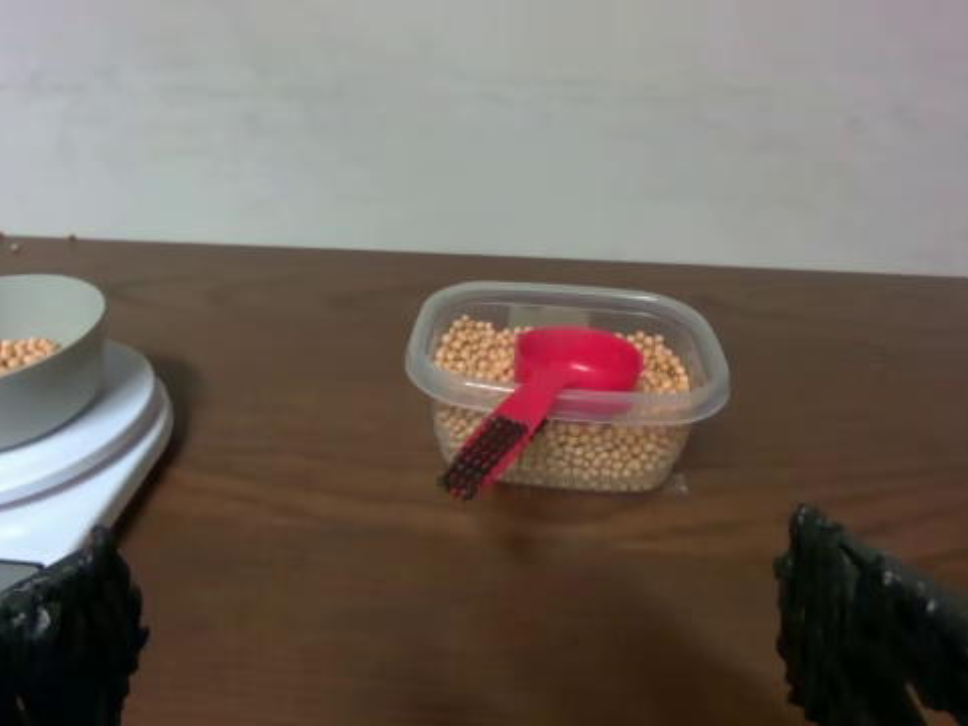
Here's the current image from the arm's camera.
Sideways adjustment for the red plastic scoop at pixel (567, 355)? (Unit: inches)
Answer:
2.5 in to the right
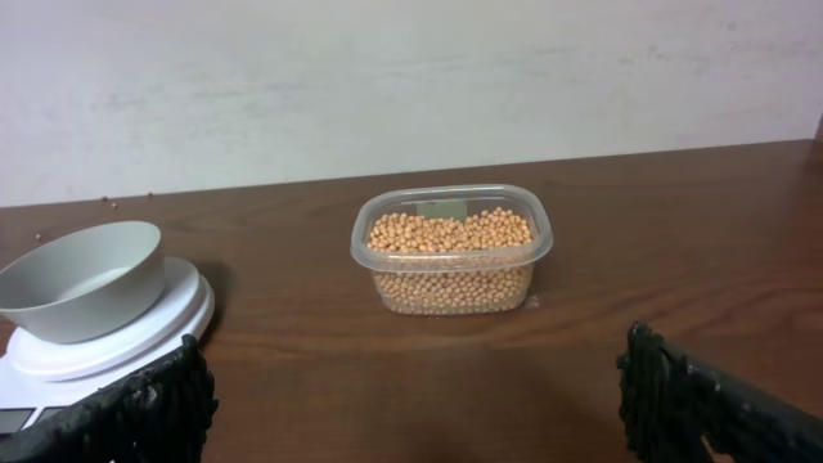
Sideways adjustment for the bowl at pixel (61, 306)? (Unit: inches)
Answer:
9.3 in to the left
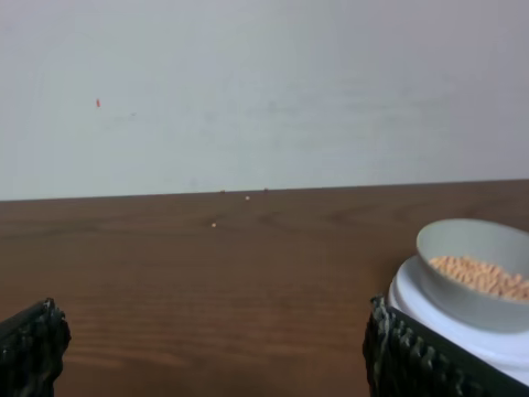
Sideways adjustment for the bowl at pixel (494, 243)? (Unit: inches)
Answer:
10.7 in to the right
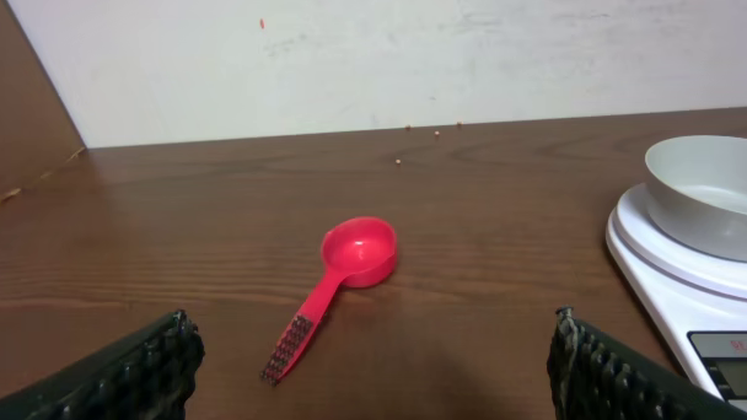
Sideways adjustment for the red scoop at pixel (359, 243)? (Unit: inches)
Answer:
0.6 in to the left
